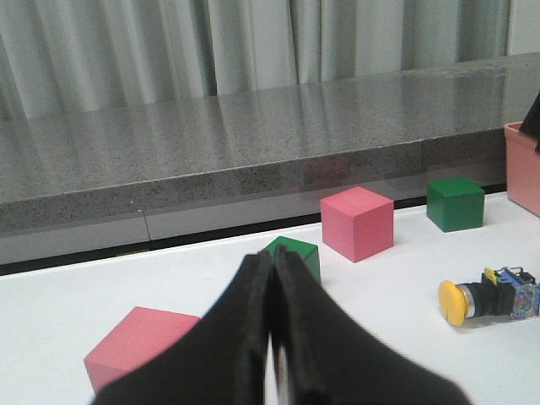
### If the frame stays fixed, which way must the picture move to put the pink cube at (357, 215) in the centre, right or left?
left

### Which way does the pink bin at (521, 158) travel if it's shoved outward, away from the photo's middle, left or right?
right

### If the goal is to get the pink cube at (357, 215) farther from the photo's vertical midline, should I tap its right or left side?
left

